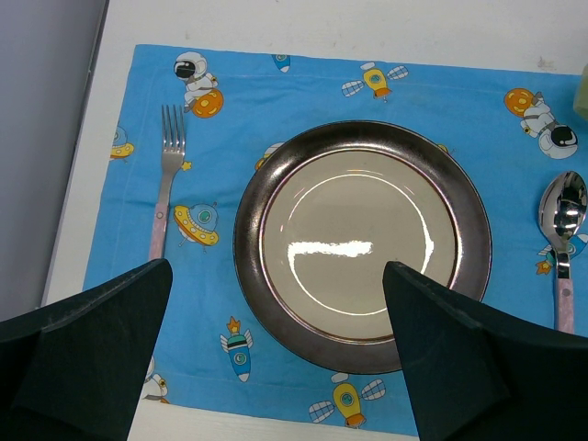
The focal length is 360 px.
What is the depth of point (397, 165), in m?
0.333
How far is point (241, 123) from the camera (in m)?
0.367
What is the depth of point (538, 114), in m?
0.350
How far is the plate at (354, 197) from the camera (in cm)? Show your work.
True size ≈ 22.0 cm
Edges: (261, 323), (454, 161)
Apparent size = √((454 - 261)² + (323 - 161)²) = 252 px
Depth = focal length · true size / apparent size = 360 · 22.0 / 252 = 31.4 cm
